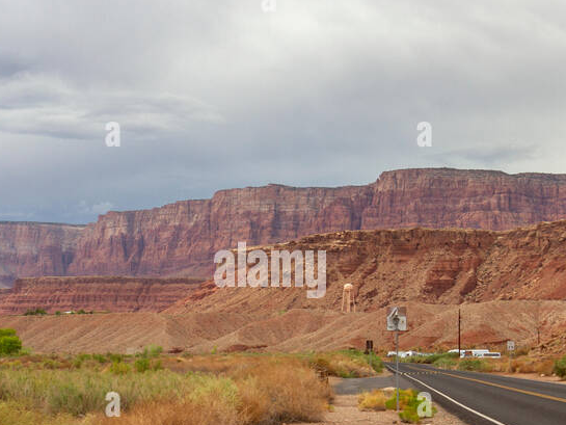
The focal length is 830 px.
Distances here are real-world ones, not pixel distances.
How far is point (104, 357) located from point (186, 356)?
7.64 metres

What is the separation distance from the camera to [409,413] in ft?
64.7

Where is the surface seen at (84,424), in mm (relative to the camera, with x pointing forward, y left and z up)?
(11561, 2842, -3029)

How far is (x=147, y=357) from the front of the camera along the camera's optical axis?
4292 cm

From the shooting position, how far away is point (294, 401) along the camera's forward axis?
20.0 metres

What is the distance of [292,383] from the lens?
21.6 meters

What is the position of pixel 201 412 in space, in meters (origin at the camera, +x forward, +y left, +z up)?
(11.80, 1.18, -2.90)

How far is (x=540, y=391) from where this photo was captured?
97.8 ft

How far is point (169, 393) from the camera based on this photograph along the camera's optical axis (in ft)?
55.4

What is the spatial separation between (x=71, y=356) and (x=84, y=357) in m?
10.7

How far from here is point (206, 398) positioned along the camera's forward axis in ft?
43.7

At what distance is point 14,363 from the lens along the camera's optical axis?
49418 mm

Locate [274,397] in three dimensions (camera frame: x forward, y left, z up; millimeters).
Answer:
(19681, 204, -4472)

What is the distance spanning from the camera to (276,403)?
1930 cm
